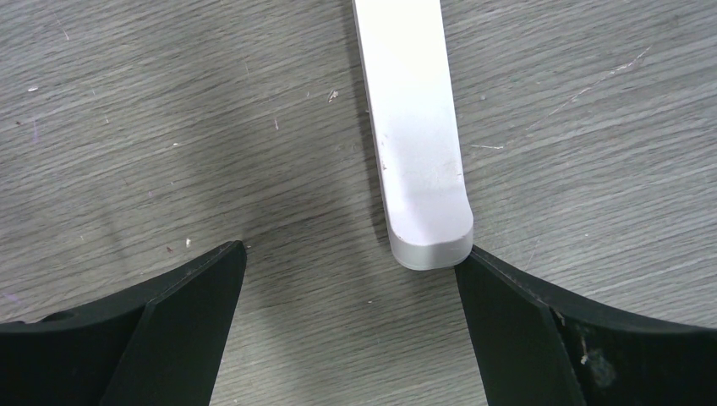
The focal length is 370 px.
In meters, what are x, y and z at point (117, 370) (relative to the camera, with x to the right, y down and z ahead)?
(-0.047, 0.032, 0.071)

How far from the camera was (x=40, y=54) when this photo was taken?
0.150 metres

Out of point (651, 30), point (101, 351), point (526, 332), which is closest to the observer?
point (101, 351)

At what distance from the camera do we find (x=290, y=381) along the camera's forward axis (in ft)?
0.520

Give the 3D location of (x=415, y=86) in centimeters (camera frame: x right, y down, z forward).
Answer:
(2.2, -4.3, 13.1)

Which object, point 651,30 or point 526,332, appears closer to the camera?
point 526,332

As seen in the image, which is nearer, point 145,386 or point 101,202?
point 145,386

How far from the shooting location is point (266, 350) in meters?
0.158

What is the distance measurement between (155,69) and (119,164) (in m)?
0.042

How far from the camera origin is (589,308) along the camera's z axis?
3.18 inches

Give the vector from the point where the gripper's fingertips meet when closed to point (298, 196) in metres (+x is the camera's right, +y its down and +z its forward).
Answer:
(-0.020, -0.023, 0.002)

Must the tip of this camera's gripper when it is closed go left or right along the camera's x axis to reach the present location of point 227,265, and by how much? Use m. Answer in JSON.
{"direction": "left", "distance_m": 0.043}

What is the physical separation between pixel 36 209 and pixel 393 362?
0.167 m

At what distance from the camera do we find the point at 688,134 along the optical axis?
0.144 metres

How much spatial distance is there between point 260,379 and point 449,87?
143mm

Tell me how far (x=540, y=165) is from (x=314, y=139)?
3.63 inches

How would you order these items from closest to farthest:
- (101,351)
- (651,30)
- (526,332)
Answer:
(101,351) < (526,332) < (651,30)

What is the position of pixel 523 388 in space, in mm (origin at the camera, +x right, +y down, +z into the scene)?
(43, 46, 91)

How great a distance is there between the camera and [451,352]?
0.155 metres

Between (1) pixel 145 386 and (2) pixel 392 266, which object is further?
(2) pixel 392 266

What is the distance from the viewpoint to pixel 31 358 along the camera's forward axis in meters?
0.053

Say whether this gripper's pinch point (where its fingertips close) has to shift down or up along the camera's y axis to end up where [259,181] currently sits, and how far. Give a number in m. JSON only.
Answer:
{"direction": "up", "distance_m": 0.029}

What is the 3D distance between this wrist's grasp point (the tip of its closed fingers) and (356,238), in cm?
0.7

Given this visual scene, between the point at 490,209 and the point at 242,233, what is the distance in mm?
103

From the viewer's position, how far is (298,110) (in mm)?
148

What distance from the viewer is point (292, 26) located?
14.6cm

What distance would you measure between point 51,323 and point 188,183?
0.300 ft
